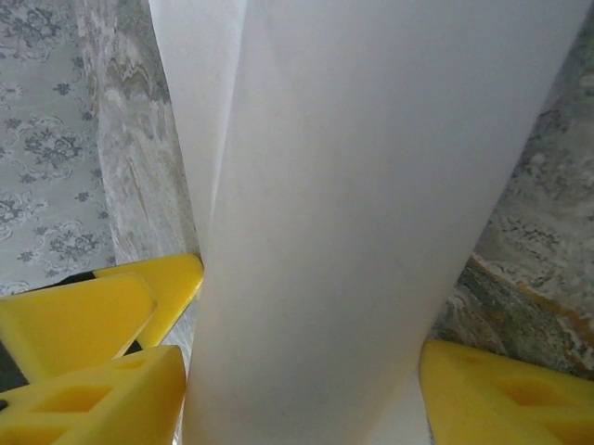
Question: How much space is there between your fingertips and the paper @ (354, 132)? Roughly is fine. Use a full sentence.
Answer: From the fingertips, the distance to the paper @ (354, 132) comes to 6 cm.

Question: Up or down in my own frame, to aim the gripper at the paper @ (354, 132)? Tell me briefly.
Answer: The gripper should go up.

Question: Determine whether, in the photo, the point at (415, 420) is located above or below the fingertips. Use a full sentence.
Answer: The point at (415, 420) appears below the fingertips in the photo.

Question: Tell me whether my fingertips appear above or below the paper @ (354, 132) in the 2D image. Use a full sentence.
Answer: In the 2D image, the fingertips are below the paper @ (354, 132).

